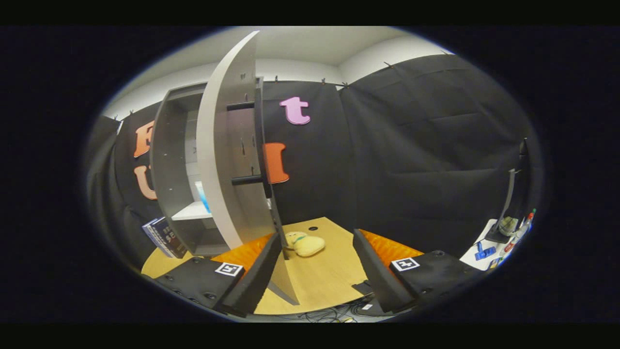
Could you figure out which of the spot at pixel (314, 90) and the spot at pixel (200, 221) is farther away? the spot at pixel (314, 90)
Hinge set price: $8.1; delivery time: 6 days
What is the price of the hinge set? $8.1
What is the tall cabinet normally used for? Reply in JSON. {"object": "cabinet", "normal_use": "storing things"}
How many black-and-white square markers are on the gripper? Two markers
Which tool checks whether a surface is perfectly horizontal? A spirit level
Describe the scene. A wide fisheye view shows a two-jawed gripper in front of a wooden table with a soft-looking yellow object on it. A grey cabinet stands with its door open, and dark cloth covers the walls behind. Large pink and orange letter shapes hang on the cloth.
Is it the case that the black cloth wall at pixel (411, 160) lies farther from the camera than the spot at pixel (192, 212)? yes
